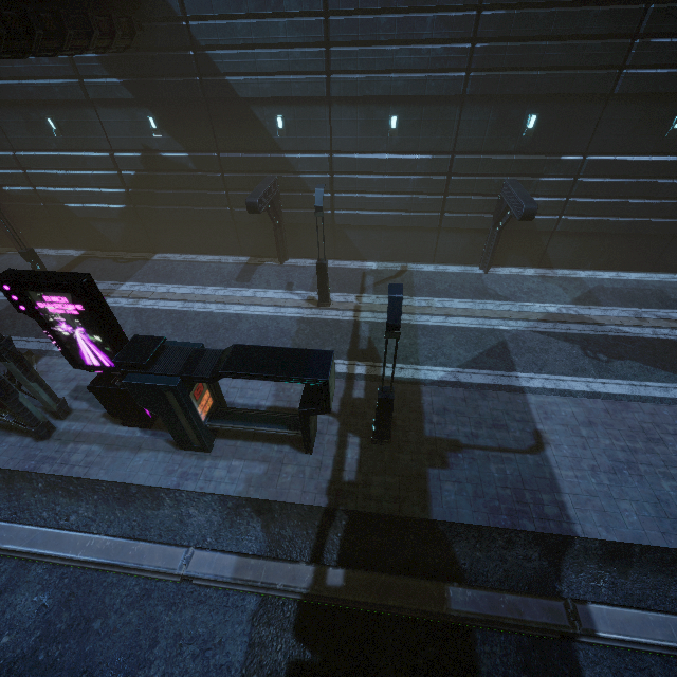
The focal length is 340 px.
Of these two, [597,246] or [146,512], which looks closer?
[146,512]

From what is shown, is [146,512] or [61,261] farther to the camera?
[61,261]

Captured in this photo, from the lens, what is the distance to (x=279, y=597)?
9.21 meters

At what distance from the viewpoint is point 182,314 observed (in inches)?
676

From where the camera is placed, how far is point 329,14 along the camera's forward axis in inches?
543

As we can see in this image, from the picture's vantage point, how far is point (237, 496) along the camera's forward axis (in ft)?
33.8

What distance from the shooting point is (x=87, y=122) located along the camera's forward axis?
17.6m

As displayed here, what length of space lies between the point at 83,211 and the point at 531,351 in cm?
2620

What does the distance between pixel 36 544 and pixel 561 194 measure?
24815mm

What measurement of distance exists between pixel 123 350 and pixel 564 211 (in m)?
20.6

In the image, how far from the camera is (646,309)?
16.7m

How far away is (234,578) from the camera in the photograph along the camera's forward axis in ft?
29.6

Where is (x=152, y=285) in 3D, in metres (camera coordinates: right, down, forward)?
(-10.61, -3.05, 19.34)

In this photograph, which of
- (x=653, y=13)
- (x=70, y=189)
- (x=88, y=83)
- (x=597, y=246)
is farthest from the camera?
(x=70, y=189)

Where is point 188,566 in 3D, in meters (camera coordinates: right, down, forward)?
(-4.08, 6.21, 9.23)

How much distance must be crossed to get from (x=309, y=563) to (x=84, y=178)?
23.0 metres

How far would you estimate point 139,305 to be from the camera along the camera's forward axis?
17891 millimetres

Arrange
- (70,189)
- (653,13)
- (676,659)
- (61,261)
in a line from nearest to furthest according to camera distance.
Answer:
(676,659) → (653,13) → (70,189) → (61,261)

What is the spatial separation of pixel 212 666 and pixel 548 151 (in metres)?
22.6

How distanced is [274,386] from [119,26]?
15267 millimetres

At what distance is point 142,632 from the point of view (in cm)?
878

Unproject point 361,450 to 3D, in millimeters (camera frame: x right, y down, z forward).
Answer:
(761, 3732, 11320)
